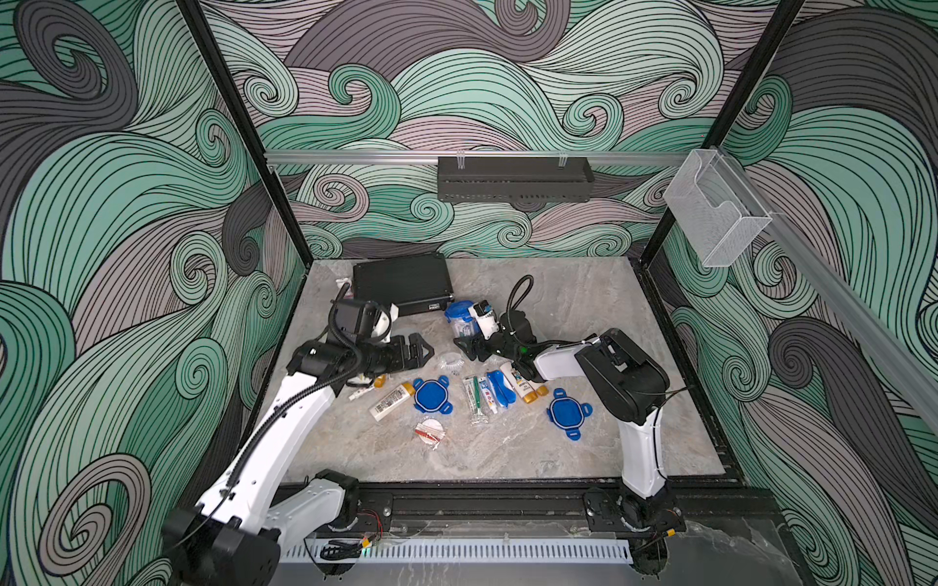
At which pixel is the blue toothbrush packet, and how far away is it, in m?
(503, 393), 0.921 m
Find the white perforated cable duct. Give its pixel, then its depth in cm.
(575, 548), 71.4 cm
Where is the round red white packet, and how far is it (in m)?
(430, 431), 0.859 m
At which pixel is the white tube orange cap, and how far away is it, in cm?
(407, 390), 91.0 cm
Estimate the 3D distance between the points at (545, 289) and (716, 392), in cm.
53.4
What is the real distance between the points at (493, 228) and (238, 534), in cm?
99.6
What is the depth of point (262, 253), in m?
1.01
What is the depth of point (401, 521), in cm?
74.1
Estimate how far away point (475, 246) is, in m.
1.24
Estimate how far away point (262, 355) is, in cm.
99.7
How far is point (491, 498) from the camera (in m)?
0.78
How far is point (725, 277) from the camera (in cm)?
91.4
